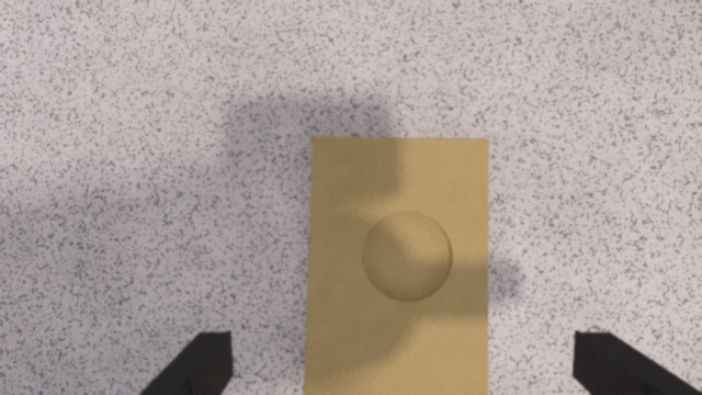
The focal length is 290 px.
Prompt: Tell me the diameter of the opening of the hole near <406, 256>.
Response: Approx. 3.7 cm.

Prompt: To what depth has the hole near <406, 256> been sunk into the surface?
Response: Approx. 0.3 cm.

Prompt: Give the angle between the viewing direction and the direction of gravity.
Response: Approx. 4 degrees.

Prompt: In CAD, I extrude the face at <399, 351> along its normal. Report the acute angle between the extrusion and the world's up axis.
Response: Approx. 0 degrees.

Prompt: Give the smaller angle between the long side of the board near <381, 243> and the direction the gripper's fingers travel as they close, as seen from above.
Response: Approx. 88 degrees.

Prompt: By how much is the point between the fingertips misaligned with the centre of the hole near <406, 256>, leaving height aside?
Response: Approx. 2.2 cm.

